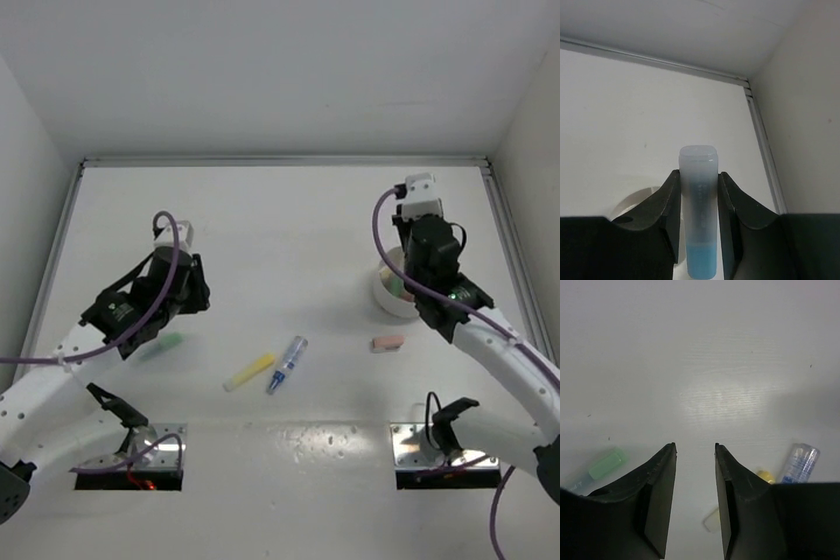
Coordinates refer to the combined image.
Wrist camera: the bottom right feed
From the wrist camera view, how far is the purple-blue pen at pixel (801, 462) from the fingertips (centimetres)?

Estimated at 26.0 centimetres.

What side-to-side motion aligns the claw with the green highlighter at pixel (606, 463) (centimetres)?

It comes to 11.9 centimetres left.

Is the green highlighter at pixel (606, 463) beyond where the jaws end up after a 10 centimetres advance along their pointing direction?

no

